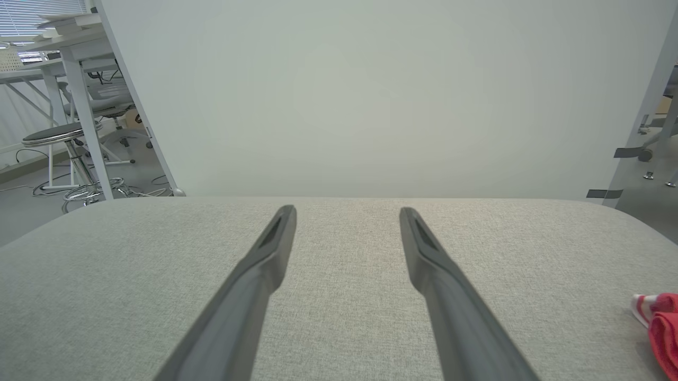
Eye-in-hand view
I'd like to know which is nearer the camera: pixel x=276, y=134 or pixel x=170, y=167.
pixel x=276, y=134
How far away from the viewer does pixel x=215, y=168 sit? Answer in centimetres. A rough figure will do. Number only.
79
Going by depth from the camera, is pixel x=338, y=149 the nearer one relative to pixel x=189, y=270?
No
Work out how far pixel x=170, y=167 is from pixel x=215, y=168. Answer in centimetres. A rough figure will do. Number only.
19
How far is pixel x=166, y=56 from where the picture was taken? Answer in centimetres. A rough figure will do. Number only.
65
From pixel x=189, y=270, how far is pixel x=276, y=134? Answer in centimetres. A rough figure will do. Number only.
44
